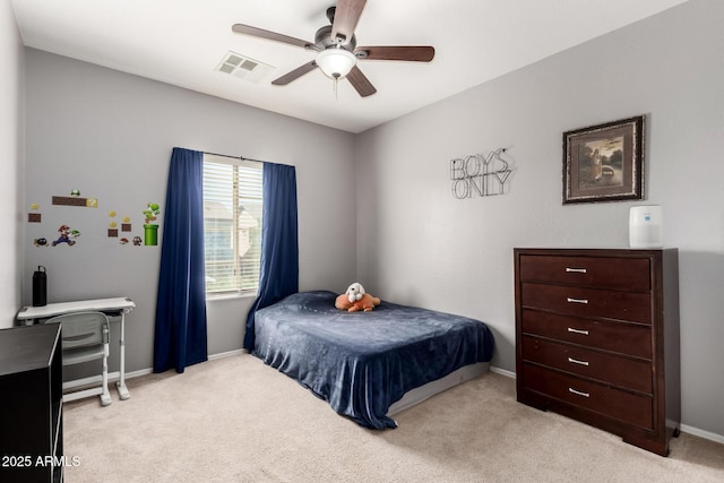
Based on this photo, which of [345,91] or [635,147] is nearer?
[635,147]

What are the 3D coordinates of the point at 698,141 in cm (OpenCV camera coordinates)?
(208, -61, 221)

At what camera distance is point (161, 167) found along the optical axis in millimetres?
3336

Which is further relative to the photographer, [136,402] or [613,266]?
[136,402]

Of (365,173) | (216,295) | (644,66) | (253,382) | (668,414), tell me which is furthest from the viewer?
(365,173)

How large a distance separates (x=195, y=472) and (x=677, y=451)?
2.70 meters

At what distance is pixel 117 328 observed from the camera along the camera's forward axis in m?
3.07

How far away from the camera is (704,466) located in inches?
75.8

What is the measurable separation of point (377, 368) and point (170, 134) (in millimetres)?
2847

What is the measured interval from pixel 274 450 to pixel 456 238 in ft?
8.07

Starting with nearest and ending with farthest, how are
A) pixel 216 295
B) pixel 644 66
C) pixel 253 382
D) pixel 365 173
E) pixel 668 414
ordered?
pixel 668 414 < pixel 644 66 < pixel 253 382 < pixel 216 295 < pixel 365 173

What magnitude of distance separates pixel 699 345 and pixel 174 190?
415 centimetres

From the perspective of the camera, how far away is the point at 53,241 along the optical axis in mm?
2834

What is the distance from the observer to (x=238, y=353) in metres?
3.81

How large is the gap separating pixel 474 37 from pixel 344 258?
291 cm

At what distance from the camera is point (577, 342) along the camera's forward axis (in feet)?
7.70

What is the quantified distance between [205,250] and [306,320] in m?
1.31

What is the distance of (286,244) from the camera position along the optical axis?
13.5 ft

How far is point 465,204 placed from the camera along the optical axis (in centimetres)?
354

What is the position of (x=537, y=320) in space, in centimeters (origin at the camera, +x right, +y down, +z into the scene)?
(125, 56, 255)

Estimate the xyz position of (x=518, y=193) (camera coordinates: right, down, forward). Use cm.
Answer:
(136, -41, 312)

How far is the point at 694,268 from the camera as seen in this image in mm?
2227
